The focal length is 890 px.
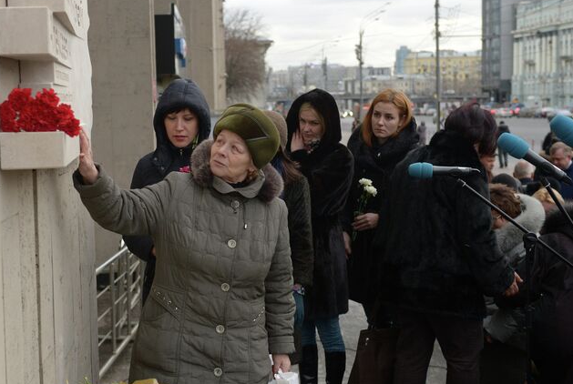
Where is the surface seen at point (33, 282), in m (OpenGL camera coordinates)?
(-0.78, -0.28, -2.73)

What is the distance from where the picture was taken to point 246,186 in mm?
3428

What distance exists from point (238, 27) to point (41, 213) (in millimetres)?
54018

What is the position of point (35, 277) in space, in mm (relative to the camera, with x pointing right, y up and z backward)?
(-777, -267, -2754)

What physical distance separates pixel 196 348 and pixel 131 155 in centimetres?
655

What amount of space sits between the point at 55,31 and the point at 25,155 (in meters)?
0.43

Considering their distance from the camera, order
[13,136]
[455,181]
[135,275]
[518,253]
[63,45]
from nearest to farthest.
[13,136], [63,45], [455,181], [518,253], [135,275]

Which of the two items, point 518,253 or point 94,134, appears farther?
point 94,134

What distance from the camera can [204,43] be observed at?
923 inches

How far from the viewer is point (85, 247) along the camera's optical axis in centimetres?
365

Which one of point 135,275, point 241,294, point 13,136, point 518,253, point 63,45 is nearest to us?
point 13,136

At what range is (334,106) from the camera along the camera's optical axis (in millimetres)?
5317

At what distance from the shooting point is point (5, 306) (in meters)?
2.44

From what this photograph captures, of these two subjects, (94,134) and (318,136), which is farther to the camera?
(94,134)

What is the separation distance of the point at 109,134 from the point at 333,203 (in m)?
4.97

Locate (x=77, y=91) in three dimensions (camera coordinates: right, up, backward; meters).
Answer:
(-0.77, 0.37, -3.31)

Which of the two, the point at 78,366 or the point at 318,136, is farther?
the point at 318,136

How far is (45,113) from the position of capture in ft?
8.04

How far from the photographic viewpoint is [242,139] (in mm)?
3390

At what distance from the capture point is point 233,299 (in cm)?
335

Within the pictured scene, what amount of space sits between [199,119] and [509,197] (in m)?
2.21

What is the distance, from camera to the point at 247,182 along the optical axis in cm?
344

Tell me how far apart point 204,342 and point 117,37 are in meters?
6.71
